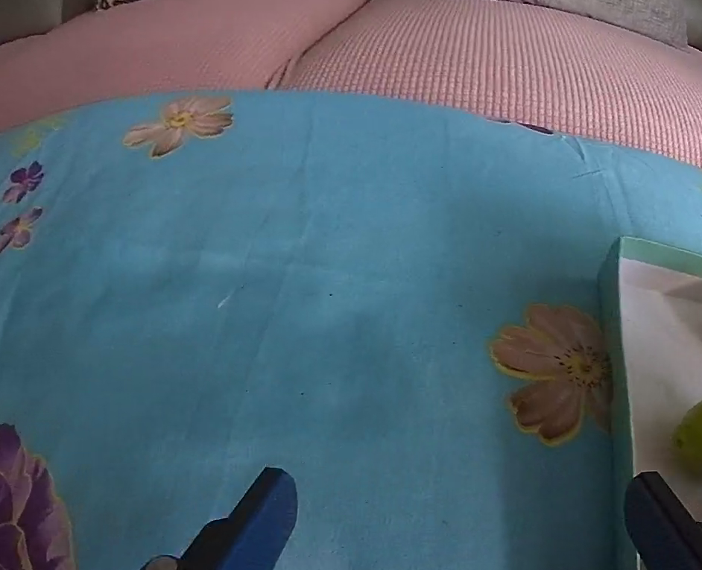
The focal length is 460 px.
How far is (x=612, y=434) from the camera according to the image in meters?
0.151

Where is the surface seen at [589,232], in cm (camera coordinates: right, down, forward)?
(13.3, -3.3, 23.4)

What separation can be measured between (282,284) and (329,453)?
0.279 feet

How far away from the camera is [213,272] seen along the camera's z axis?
0.726 feet

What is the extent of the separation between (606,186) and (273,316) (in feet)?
0.729

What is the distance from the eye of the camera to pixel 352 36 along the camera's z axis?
0.459 m

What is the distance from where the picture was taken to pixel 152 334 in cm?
19.8

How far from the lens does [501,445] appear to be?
6.22 inches

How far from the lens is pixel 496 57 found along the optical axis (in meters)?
0.401

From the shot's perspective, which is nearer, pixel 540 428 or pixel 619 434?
pixel 619 434

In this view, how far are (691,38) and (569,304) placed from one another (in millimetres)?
853

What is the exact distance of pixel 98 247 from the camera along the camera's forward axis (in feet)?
0.779

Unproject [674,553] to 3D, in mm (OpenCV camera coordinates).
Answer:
(63, 54, 63)

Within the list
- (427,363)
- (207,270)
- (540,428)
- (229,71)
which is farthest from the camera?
(229,71)

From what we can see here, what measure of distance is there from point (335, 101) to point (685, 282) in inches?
10.40

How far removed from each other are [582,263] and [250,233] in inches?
6.91

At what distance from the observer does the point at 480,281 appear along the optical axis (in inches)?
8.37

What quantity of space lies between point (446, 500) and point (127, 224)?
0.741 feet

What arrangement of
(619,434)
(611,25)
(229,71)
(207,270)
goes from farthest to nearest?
(611,25), (229,71), (207,270), (619,434)

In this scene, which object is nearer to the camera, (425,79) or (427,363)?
(427,363)

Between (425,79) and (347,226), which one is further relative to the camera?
(425,79)

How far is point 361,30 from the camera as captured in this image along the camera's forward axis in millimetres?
470

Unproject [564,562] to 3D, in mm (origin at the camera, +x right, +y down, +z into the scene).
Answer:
(71, 96, 124)
